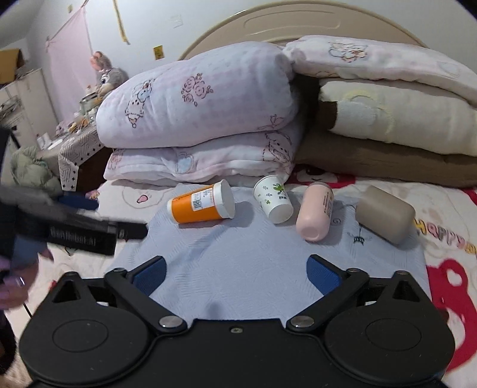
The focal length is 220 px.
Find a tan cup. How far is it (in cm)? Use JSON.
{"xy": [385, 213], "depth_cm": 31.2}
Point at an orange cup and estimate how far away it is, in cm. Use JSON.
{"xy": [203, 206], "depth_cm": 43.6}
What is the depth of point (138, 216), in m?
0.586
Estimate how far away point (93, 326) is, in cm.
4.8
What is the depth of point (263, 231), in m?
0.427
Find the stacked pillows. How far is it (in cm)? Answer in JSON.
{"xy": [197, 98], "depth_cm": 44.1}
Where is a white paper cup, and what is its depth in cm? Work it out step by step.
Location: (273, 198)
Edges: (261, 179), (287, 220)
Size in pixels = √((287 - 261)² + (220 - 179)²) = 49 px
Real size ≈ 9.9 cm
Depth = focal length × real size / size in pixels = 220 × 9.9 / 49 = 44.4 cm
